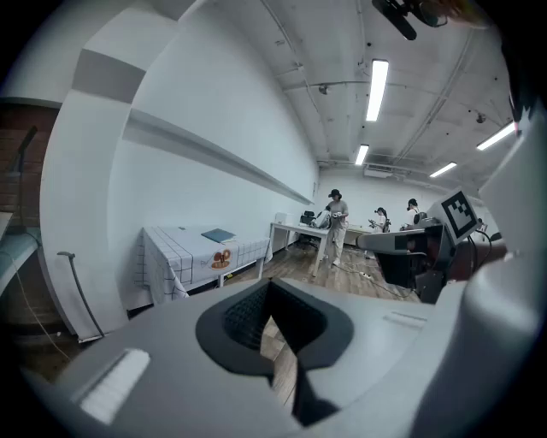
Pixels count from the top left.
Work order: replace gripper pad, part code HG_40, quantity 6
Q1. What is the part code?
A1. HG_40

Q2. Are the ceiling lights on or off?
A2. The ceiling lights are on.

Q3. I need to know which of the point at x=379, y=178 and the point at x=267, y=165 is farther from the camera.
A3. The point at x=379, y=178

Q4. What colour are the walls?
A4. White

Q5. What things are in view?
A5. In view are a table with a checked cloth, a flat dark item on it, a black gripper, people in hats, a white desk, a black-and-white marker and ceiling lights.

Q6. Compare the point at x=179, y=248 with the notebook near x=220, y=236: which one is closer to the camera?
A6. The point at x=179, y=248

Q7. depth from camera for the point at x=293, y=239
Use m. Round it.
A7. About 3.8 m

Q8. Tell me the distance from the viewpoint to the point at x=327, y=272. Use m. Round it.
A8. About 2.2 m

